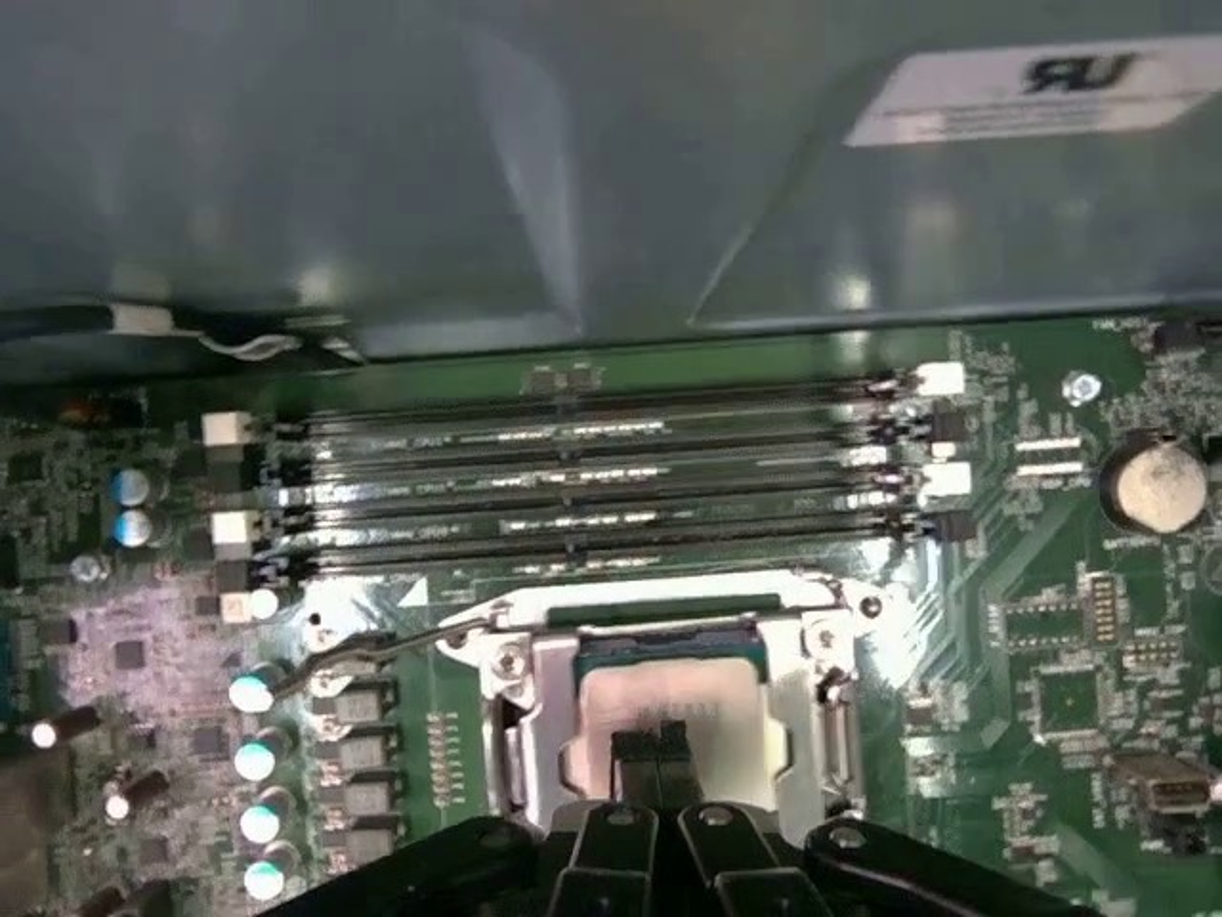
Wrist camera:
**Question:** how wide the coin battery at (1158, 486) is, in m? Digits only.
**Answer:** 0.022

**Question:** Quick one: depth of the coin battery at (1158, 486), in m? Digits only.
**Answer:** 0.167

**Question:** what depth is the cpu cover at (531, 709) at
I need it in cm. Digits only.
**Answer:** 16.6

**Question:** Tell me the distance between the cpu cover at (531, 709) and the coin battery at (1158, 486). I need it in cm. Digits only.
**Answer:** 14.8

